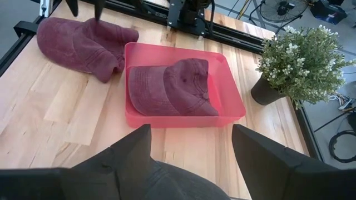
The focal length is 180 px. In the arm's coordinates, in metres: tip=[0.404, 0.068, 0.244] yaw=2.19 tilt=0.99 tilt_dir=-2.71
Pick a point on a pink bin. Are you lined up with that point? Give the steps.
Pink bin: pixel (228, 91)
Spot straight below the gripper: (154, 178)
Offset right in the image ≈ 0.176 m
Offset up in the image ≈ 0.222 m
Image right, in the arm's axes = (cos(yaw), sin(yaw)) = (cos(2.19), sin(2.19)) = (-0.580, 0.814)
Image up, in the arm's axes = (-sin(yaw), cos(yaw)) = (-0.814, -0.580)
Move = offset right × image right + offset up × image up = 0.176 × (-0.580, 0.814) + 0.222 × (-0.814, -0.580) = (-0.283, 0.015) m
New position = tip + move = (0.404, 0.068) + (-0.283, 0.015) = (0.121, 0.083) m
Distance to move = √((-0.283)² + 0.015²) = 0.283 m
Lined up (within 0.02 m)? 0.283 ≥ 0.02, so no
